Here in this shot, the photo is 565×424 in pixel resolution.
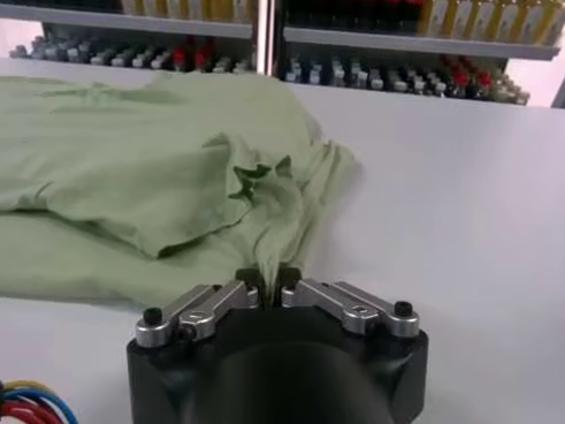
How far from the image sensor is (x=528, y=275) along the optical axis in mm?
279

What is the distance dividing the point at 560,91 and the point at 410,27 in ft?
1.690

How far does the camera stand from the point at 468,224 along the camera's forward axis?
325mm

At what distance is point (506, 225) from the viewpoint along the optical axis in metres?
0.327

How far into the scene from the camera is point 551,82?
5.748 feet

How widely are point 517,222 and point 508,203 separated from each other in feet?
0.096

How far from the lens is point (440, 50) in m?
1.287

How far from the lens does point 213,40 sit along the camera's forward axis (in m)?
1.397

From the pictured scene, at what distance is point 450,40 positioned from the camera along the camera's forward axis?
4.168 ft

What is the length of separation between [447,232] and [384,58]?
4.413 ft

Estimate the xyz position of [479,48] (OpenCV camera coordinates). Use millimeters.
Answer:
(659, -544, 1281)

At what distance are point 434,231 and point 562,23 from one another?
1.382 metres

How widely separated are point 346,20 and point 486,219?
114.8 cm

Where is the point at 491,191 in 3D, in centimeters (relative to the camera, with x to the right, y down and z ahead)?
(20.2, -1.9, 36.9)

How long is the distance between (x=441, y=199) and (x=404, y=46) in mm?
1088

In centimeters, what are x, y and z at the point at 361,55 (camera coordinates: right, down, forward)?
(30.3, -59.4, 146.3)

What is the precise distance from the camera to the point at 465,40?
1283 millimetres

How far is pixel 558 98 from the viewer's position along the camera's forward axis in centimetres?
120.9
